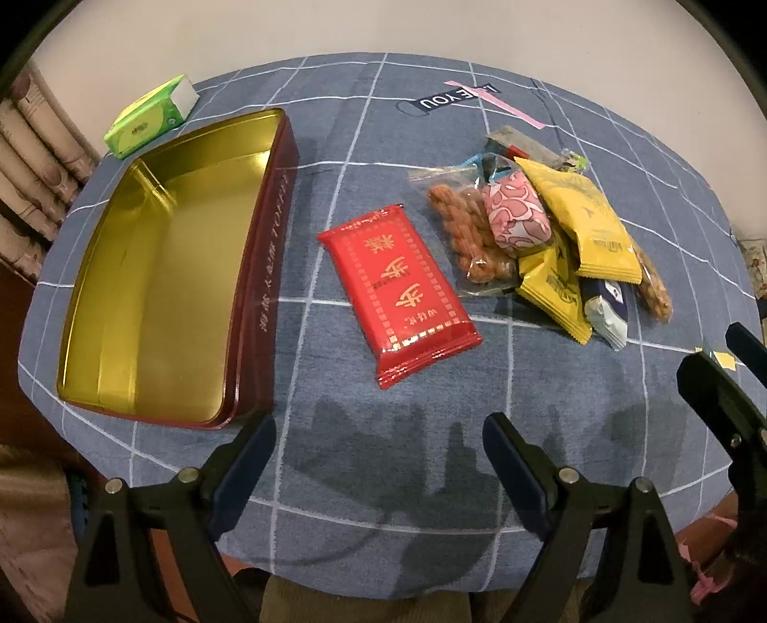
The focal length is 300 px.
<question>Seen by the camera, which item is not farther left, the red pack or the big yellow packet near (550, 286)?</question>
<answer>the big yellow packet</answer>
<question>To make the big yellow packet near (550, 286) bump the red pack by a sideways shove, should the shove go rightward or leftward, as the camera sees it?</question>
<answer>leftward</answer>
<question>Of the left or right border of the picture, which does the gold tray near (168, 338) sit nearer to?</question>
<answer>left</answer>
